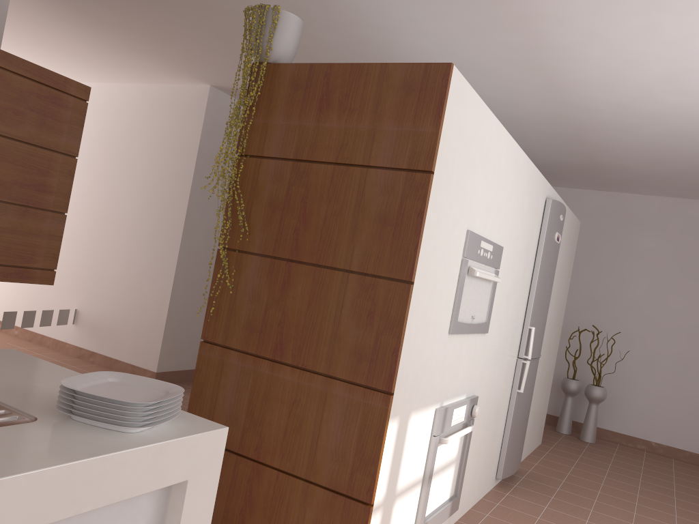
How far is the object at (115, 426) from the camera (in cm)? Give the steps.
Endpoints: (69, 415), (179, 414)
Real span ≈ 23.7 cm
Apparent span = √((179 - 69)² + (415 - 414)²) = 110 px
Focal length ≈ 610 px
Distance from the camera = focal length × real span / apparent span = 610 × 23.7 / 110 = 131.4 cm
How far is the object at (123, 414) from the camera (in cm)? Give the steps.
Endpoints: (57, 408), (180, 410)
Real span ≈ 26.5 cm
Apparent span = √((180 - 57)² + (410 - 408)²) = 123 px
Distance from the camera = focal length × real span / apparent span = 610 × 26.5 / 123 = 131.4 cm
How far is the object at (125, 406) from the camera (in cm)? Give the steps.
Endpoints: (58, 397), (179, 405)
Real span ≈ 26.3 cm
Apparent span = √((179 - 58)² + (405 - 397)²) = 121 px
Distance from the camera = focal length × real span / apparent span = 610 × 26.3 / 121 = 132.6 cm
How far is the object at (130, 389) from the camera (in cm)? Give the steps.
Endpoints: (64, 379), (174, 397)
Real span ≈ 24.2 cm
Apparent span = √((174 - 64)² + (397 - 379)²) = 111 px
Distance from the camera = focal length × real span / apparent span = 610 × 24.2 / 111 = 133.0 cm
